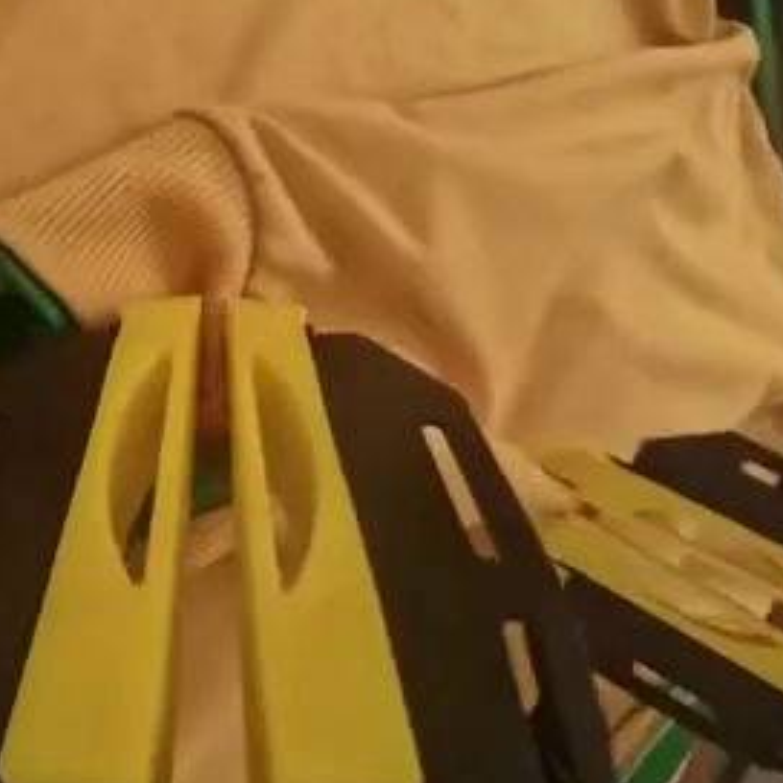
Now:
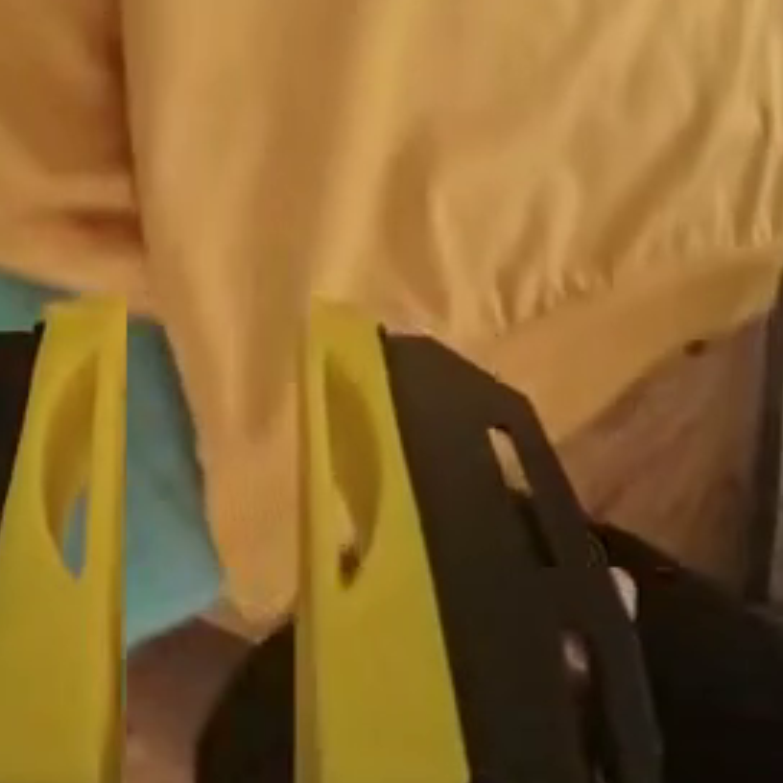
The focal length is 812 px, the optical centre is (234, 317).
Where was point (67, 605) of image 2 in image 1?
moved
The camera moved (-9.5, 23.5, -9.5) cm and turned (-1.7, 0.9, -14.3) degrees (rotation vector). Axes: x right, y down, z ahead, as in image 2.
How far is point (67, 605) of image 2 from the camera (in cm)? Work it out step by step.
In image 1: it moved, so can't triangulate
Depth ≈ 7.6 cm
